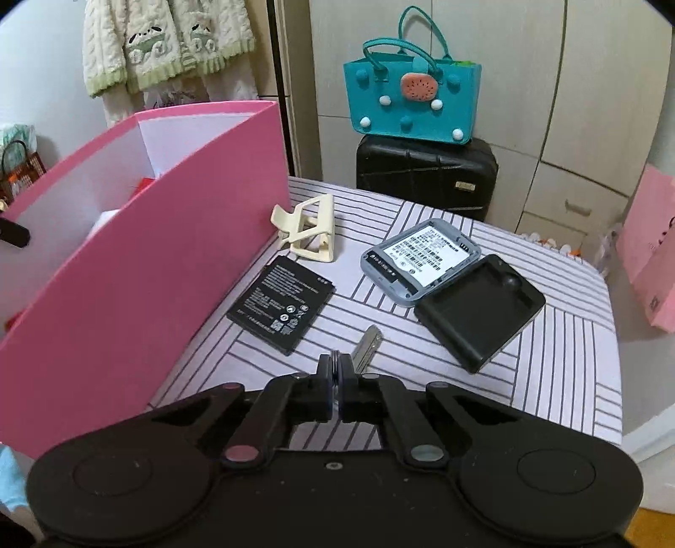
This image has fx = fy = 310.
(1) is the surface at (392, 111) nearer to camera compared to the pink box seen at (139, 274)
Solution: no
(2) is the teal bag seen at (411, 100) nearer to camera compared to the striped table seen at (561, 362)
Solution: no
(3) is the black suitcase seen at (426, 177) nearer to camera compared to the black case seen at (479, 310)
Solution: no
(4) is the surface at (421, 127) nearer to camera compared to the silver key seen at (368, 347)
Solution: no
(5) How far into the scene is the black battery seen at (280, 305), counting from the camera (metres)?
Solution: 0.210 m
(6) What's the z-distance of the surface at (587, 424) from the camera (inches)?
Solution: 5.8 in
